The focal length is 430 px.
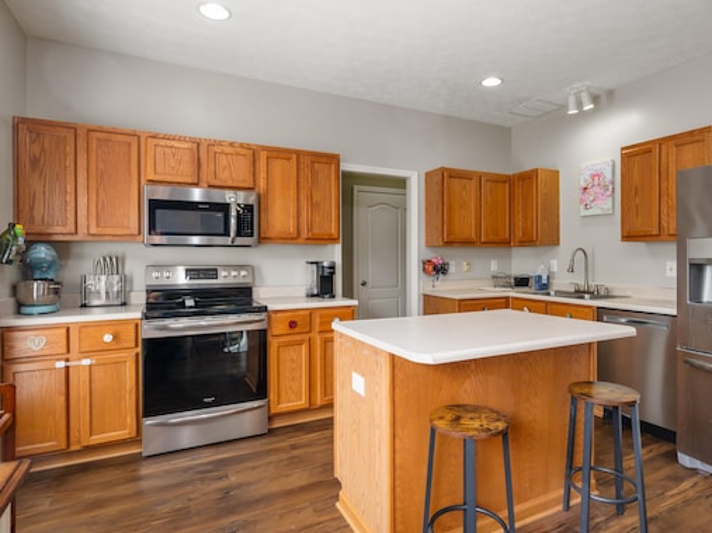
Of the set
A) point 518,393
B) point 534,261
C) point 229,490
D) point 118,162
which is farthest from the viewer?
point 534,261

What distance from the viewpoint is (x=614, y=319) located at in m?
3.08

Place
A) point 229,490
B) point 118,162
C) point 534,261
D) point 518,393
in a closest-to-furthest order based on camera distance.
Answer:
point 518,393, point 229,490, point 118,162, point 534,261

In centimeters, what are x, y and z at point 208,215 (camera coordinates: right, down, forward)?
(-108, -39, 331)

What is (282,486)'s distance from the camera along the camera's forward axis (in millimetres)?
2447

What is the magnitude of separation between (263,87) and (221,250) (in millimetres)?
1450

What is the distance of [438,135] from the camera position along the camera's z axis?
4.51 metres

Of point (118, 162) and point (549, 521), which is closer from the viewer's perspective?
point (549, 521)

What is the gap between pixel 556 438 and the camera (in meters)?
2.09

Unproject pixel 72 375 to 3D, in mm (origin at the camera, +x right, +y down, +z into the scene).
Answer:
(-1672, 643, 2749)

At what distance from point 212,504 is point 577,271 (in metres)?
3.64

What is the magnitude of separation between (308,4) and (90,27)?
4.95ft

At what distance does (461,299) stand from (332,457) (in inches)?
73.6

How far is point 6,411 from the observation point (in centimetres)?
151

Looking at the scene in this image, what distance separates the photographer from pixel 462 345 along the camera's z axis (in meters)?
1.62

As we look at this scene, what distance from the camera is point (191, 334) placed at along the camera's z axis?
2.95m

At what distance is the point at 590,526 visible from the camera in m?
1.96

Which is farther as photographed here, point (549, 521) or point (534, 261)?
point (534, 261)

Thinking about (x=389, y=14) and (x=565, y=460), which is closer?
(x=565, y=460)

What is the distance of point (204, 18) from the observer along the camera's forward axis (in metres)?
2.80

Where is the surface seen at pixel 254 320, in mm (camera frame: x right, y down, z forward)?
(-693, 374, 3104)

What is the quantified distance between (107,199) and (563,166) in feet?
13.2

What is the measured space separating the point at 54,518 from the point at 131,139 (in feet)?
7.46
